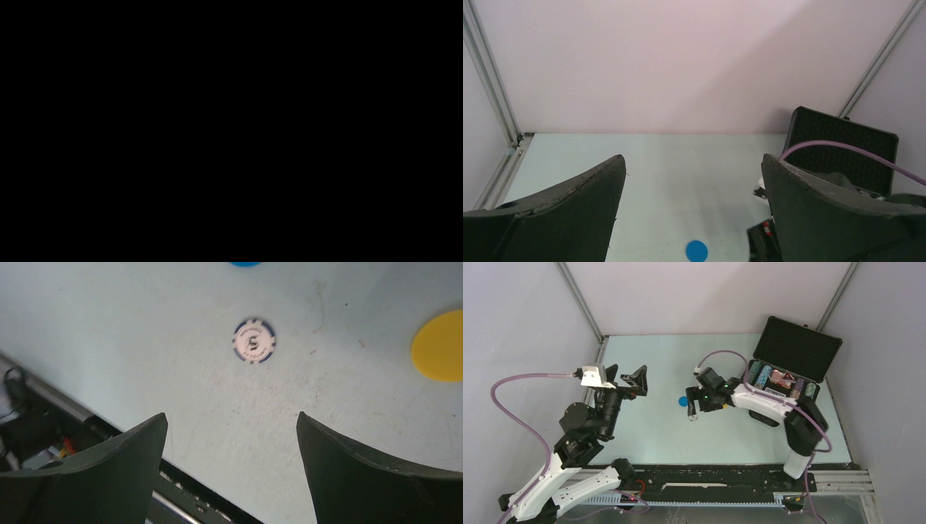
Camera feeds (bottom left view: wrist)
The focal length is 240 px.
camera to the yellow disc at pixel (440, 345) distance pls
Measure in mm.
164 millimetres.
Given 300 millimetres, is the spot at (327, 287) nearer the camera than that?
Yes.
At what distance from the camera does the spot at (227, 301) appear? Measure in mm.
212 millimetres.
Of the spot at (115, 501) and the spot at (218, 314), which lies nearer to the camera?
The spot at (115, 501).
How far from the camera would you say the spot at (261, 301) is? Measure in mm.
201 millimetres.
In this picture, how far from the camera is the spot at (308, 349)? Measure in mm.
201 millimetres.
